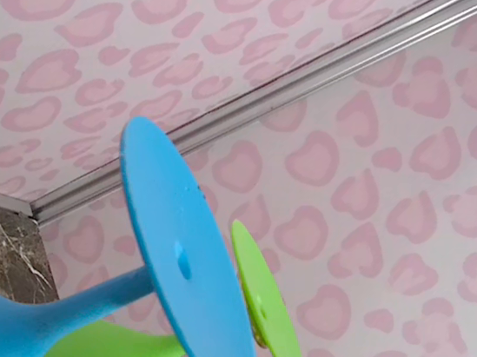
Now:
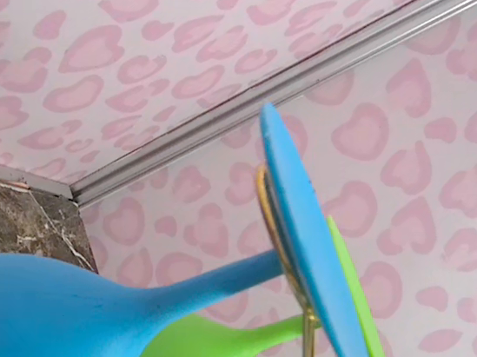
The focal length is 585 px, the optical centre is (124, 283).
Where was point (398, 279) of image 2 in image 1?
[347, 301]
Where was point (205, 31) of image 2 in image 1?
[161, 58]
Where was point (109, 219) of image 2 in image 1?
[69, 237]
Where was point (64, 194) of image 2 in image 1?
[24, 211]
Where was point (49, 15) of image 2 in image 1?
[4, 37]
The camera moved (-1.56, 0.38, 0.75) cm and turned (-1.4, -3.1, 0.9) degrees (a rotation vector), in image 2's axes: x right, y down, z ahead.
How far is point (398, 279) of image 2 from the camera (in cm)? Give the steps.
Match in image 1: (347, 301)
Lens distortion: small
Corrected for the turn = (347, 301) rotated by (1.4, 3.1, -0.9) degrees = (384, 283)
Shift in x = 384 − 398 = -14 px
Pixels from centre = 384 − 124 = 260 px
Depth = (focal length × move right − pixels from centre × move ahead) / shift = (585 × (-1.56) − 260 × 0.75) / (-14) = (-912.6 − 195) / (-14) = -1107.6 / (-14) = 79.1 cm
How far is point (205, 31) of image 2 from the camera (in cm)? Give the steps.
Match in image 1: (161, 58)
Lens distortion: small, but non-square pixels can throw off triangulation
Depth by eye ≈ 64.1 cm
